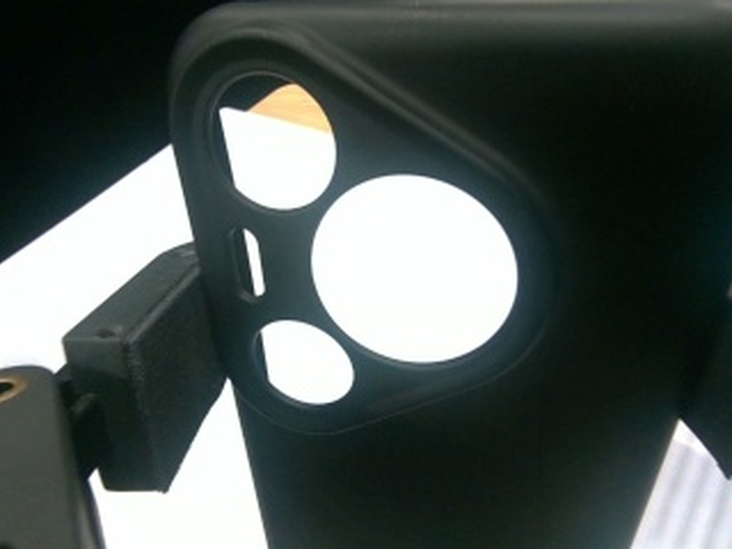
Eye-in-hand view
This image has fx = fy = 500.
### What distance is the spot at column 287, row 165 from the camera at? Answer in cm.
The estimated depth of the spot at column 287, row 165 from the camera is 52.1 cm.

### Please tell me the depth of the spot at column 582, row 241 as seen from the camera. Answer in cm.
The depth of the spot at column 582, row 241 is 6.9 cm.

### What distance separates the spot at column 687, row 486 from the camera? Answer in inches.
The camera sees the spot at column 687, row 486 at a depth of 9.3 in.

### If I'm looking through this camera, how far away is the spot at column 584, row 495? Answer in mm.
The range from the camera to the spot at column 584, row 495 is 88 mm.

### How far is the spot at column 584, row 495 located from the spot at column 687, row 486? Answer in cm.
The segment joining the spot at column 584, row 495 and the spot at column 687, row 486 has a length of 19.9 cm.

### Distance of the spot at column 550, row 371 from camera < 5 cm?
No.

